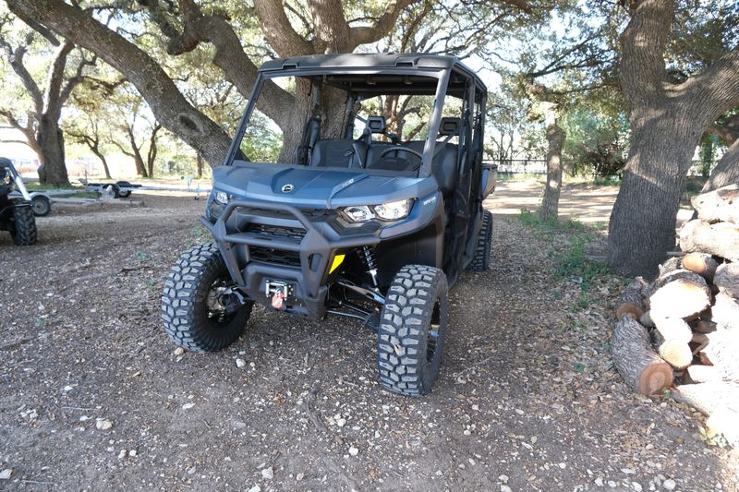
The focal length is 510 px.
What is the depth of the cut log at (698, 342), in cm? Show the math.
Edge pixels: (696, 333), (696, 354)
Real size ≈ 14.1 cm
Size in pixels = 354 - 333 = 21 px
Distance = focal length * real size / size in pixels = 510 * 14.1 / 21 = 342.4 cm
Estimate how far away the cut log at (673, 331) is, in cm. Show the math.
Edge pixels: (655, 327), (692, 331)
Real size ≈ 24.5 cm
Size in pixels = sqrt((692 - 655)^2 + (331 - 327)^2) = 37 px
Distance = focal length * real size / size in pixels = 510 * 24.5 / 37 = 337.7 cm
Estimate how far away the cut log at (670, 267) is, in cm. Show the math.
Edge pixels: (659, 270), (680, 260)
Real size ≈ 20.3 cm
Size in pixels = sqrt((680 - 659)^2 + (270 - 260)^2) = 23 px
Distance = focal length * real size / size in pixels = 510 * 20.3 / 23 = 450.1 cm
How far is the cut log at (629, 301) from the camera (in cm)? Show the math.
Edge pixels: (639, 276), (635, 319)
Real size ≈ 35.2 cm
Size in pixels = sqrt((639 - 635)^2 + (319 - 276)^2) = 43 px
Distance = focal length * real size / size in pixels = 510 * 35.2 / 43 = 417.5 cm
